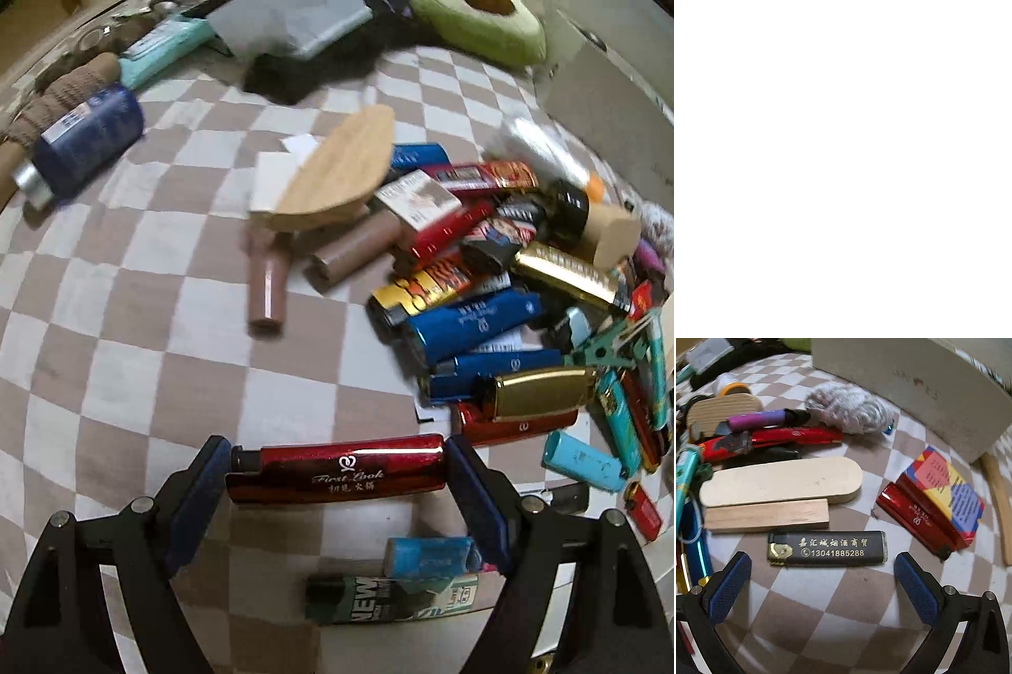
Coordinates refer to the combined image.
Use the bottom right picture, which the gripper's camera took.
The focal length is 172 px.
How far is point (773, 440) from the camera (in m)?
0.127
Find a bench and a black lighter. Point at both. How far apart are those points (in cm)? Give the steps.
Bench: pixel (822, 613), depth: about 9.6 cm
Black lighter: pixel (827, 549), depth: about 10.5 cm
Difference in the image plane: about 4.3 cm
Depth difference = 10.5 - 9.6 = 0.9 cm
Distance = sqrt(difference in the image plane^2 + depth difference^2) = sqrt(4.3^2 + 0.9^2) = 4.4 cm
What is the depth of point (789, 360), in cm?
24.9
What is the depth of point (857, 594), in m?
0.101
